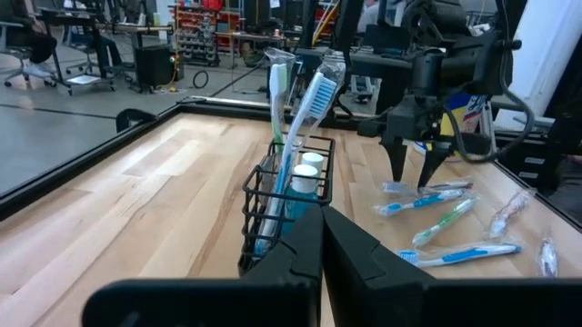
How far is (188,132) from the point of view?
0.65 meters

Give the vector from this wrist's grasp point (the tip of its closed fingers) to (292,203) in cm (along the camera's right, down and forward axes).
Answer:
(-1.1, 1.8, 19.1)

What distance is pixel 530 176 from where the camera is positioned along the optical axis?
0.78 meters

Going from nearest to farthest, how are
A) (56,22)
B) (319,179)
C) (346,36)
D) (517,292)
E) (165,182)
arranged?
(517,292) < (319,179) < (165,182) < (346,36) < (56,22)

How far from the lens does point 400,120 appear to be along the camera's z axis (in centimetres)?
41.8

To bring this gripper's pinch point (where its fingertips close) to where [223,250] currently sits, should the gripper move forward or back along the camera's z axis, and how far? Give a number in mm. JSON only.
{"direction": "forward", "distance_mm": 235}

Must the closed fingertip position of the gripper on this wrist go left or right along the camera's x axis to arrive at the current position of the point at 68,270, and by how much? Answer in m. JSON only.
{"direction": "left", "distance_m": 0.244}

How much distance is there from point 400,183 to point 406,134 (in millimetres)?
122

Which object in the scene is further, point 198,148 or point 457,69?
point 198,148

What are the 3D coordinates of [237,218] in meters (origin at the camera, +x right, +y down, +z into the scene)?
(-0.075, 0.070, 0.394)

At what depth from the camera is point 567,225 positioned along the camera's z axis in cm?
43.7

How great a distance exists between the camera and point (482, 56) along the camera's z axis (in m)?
0.36

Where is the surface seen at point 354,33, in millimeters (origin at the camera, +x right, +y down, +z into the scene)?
(131, -288, 633)

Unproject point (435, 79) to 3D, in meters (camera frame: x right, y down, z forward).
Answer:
(0.202, -0.124, 0.418)

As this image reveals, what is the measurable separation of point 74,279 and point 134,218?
97mm

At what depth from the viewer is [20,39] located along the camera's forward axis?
3158 mm

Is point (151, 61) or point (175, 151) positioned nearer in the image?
point (175, 151)

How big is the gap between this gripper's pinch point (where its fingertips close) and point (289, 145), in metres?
0.13

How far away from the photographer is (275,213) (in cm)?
29.5

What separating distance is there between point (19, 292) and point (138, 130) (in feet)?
1.24

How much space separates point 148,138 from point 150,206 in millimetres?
247

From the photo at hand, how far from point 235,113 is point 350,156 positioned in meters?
0.34

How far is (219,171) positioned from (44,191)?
240 millimetres

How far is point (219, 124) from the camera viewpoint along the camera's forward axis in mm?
704

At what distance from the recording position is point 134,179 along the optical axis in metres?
0.46

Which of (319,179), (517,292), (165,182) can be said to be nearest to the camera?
(517,292)

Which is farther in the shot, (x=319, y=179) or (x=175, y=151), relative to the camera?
(x=175, y=151)
